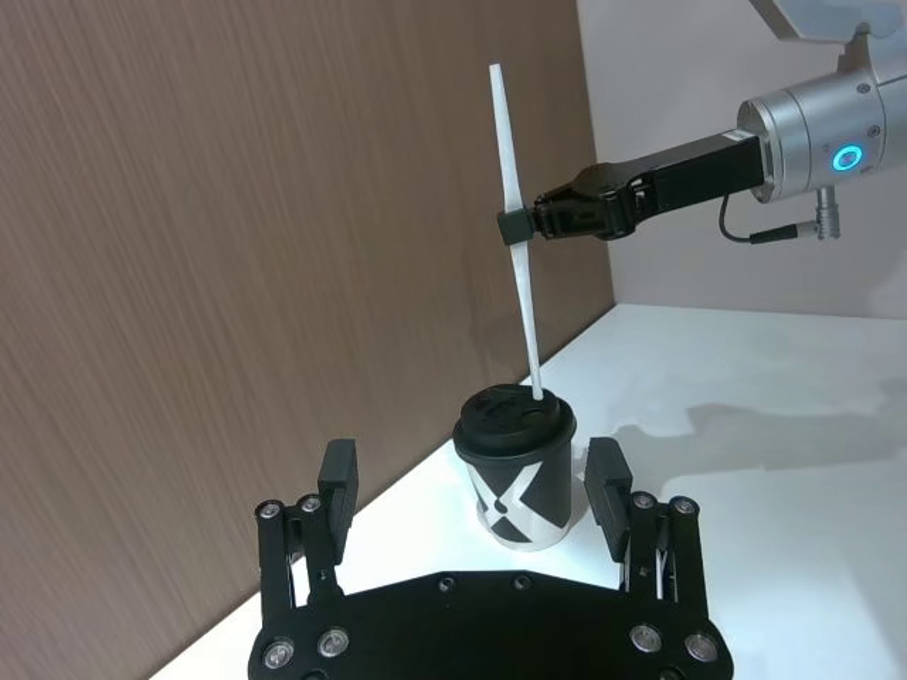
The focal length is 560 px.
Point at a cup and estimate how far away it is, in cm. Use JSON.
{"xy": [512, 438], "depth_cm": 37.9}
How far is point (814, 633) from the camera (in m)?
0.321
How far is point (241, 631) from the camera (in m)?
0.408
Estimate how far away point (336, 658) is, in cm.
11.4
